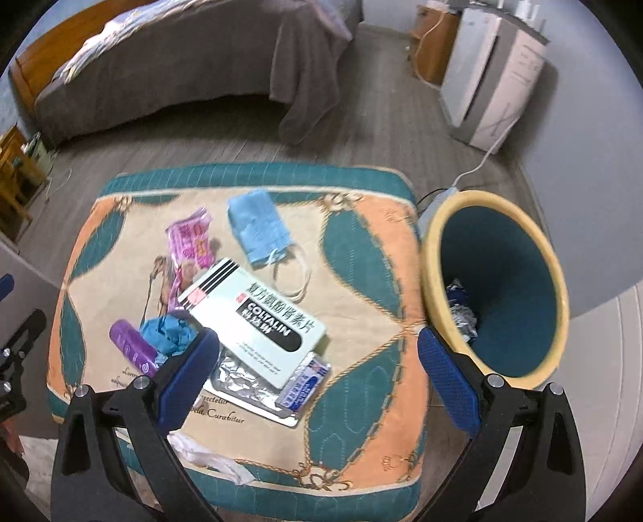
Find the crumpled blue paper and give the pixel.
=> [169, 333]
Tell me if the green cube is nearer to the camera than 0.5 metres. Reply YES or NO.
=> This photo doesn't show any green cube.
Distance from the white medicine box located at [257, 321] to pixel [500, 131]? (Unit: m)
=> 1.028 metres
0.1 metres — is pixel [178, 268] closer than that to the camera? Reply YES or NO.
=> NO
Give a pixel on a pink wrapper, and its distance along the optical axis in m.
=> [189, 245], 0.242 metres
